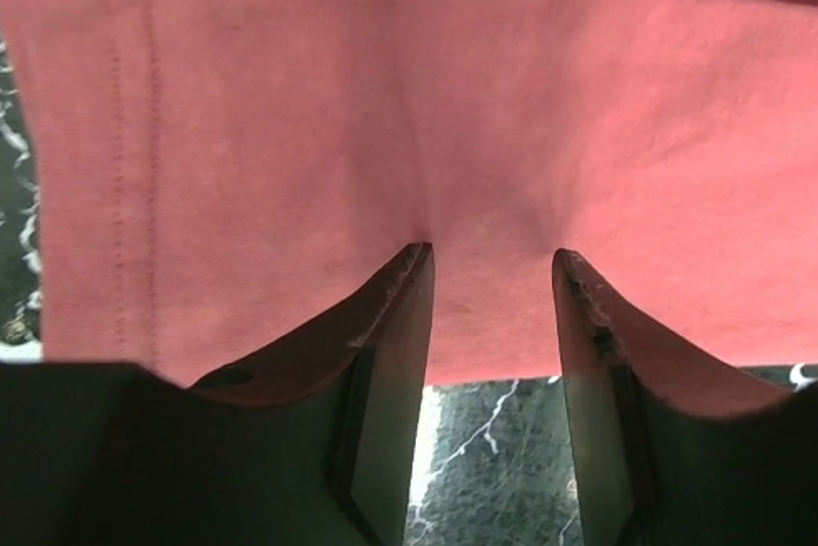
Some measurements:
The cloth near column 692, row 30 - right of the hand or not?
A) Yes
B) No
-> A)
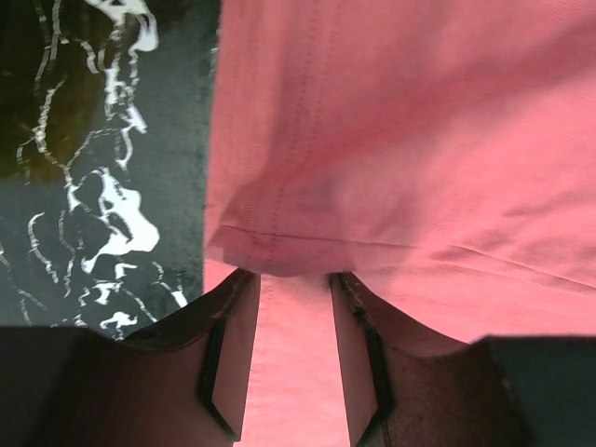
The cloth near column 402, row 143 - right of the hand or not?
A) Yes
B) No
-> A)
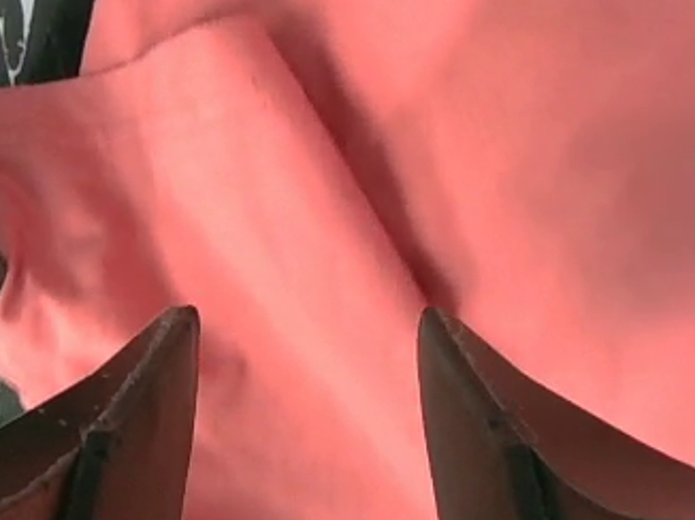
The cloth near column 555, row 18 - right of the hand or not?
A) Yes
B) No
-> A)
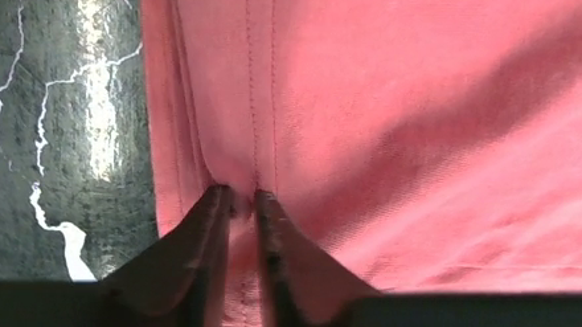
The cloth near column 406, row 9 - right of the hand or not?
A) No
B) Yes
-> B)
